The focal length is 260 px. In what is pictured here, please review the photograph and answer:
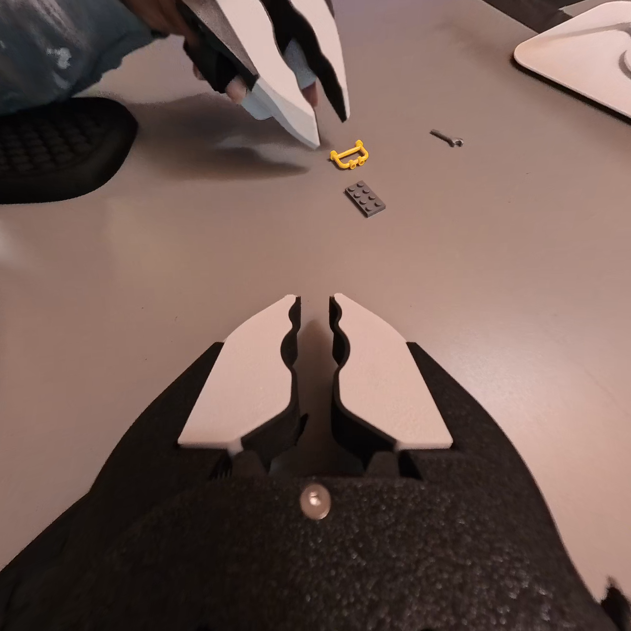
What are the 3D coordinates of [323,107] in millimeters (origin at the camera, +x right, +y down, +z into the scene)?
(8, -201, 255)

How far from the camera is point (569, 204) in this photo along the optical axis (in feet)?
0.606

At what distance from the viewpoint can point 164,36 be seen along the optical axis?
0.737ft

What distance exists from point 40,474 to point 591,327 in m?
0.315

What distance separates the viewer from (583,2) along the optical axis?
0.954ft

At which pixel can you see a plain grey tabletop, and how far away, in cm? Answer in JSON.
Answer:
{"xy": [478, 307], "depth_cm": 16.1}

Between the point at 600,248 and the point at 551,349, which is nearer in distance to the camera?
the point at 551,349

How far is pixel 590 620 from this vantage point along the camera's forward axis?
4.0 centimetres

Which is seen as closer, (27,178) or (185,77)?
(27,178)

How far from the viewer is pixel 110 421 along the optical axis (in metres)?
0.152

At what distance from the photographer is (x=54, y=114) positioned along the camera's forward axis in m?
0.264

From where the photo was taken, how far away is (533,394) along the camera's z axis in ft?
0.453

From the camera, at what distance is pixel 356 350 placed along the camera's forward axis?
0.299ft

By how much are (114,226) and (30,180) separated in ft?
0.287

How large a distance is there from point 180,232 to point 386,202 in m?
0.161

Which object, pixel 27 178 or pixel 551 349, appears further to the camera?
pixel 27 178

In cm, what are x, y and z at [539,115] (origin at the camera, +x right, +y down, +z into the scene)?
(18.9, -17.0, 22.4)

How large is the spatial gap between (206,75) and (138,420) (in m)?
0.227

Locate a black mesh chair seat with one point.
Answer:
(51, 147)
